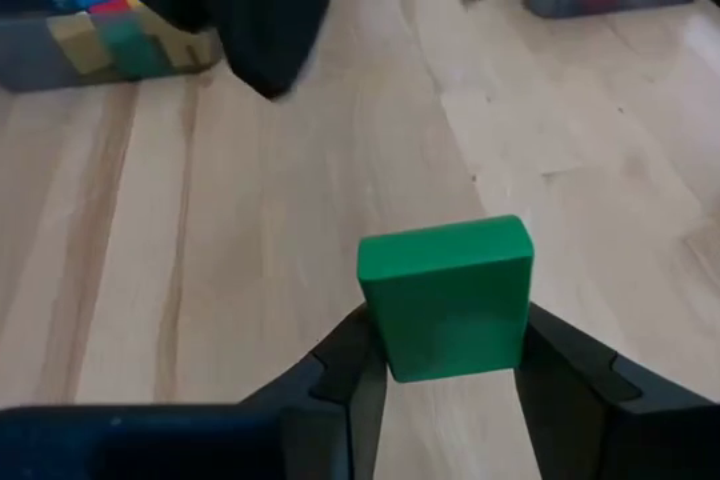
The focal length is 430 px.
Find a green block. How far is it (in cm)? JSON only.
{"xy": [444, 275], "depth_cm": 7.6}
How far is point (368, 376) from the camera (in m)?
0.077
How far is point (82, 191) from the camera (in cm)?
28.8
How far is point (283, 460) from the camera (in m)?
0.040
